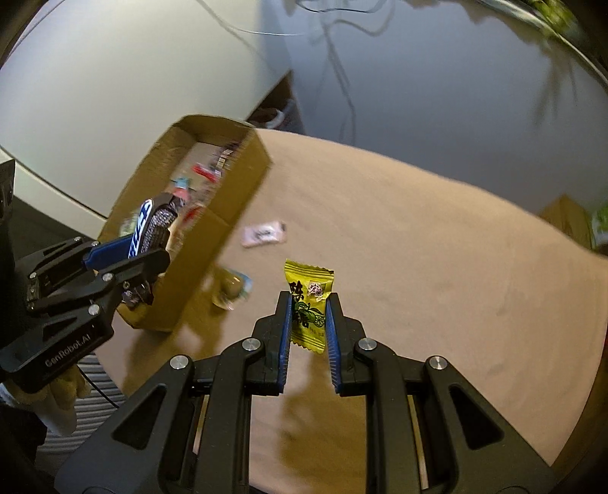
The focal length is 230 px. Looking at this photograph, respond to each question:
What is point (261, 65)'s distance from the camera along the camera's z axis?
472 millimetres

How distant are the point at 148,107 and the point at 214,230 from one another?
28.1cm

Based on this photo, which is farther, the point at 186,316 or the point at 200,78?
the point at 200,78

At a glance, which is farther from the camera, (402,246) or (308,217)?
(308,217)

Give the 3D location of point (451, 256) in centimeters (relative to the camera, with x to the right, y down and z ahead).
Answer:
(14.7, 1.6, 20.2)

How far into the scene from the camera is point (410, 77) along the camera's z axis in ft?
1.440

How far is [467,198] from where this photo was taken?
21.7cm

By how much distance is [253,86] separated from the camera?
490mm

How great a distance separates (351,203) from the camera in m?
0.242

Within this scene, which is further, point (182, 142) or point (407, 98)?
point (407, 98)

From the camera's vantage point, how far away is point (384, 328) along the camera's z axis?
196 mm

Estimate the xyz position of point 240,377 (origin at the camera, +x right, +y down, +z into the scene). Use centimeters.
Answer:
(-2.0, 4.2, 6.1)

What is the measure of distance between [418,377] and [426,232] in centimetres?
18.3

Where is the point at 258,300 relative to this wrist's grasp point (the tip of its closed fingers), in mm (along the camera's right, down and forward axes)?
(-48, 24, 100)

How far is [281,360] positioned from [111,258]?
0.154 metres

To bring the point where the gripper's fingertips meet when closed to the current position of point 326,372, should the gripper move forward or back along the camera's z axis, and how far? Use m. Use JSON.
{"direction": "forward", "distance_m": 0.063}

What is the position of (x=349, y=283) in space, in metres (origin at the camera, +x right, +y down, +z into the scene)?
(0.042, 0.041, 0.217)

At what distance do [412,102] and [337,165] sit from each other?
454 millimetres

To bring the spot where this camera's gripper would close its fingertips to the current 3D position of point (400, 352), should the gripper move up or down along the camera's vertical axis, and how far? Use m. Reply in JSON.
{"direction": "down", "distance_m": 0.067}

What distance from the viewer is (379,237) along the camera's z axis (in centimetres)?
22.5

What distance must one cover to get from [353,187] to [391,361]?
207 millimetres

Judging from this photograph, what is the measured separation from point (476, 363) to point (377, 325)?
11.7 cm

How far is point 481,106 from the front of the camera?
0.387 m

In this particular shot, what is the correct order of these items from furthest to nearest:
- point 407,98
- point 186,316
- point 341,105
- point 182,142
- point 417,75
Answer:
1. point 341,105
2. point 407,98
3. point 417,75
4. point 182,142
5. point 186,316

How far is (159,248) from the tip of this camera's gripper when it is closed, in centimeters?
10.6

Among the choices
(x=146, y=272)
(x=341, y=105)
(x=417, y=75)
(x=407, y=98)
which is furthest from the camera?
(x=341, y=105)

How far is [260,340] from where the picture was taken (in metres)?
0.079
